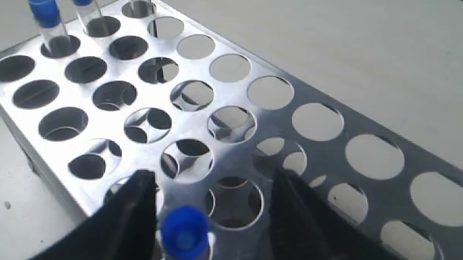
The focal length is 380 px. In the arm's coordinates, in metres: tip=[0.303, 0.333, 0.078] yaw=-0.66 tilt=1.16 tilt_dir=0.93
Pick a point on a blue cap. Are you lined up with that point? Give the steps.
Blue cap: pixel (185, 225)
Going straight down, the gripper lands at: (216, 220)
Error right in the picture ≈ -0.007 m
Error up in the picture ≈ -0.019 m
Picture right, in the arm's axes = (cos(yaw), sin(yaw)) = (cos(-0.66), sin(-0.66)) = (0.790, -0.613)
Picture up, in the arm's axes = (-sin(yaw), cos(yaw)) = (0.613, 0.790)
Move = error right × picture right + error up × picture up = -0.007 × (0.790, -0.613) + (-0.019) × (0.613, 0.790) = (-0.017, -0.011) m
New position = tip + move = (0.303, 0.333) + (-0.017, -0.011) = (0.286, 0.322) m
Distance to move = √((-0.017)² + (-0.011)²) = 0.02025 m
Lined up (within 0.02 m)? 0.02025 ≥ 0.02, so no
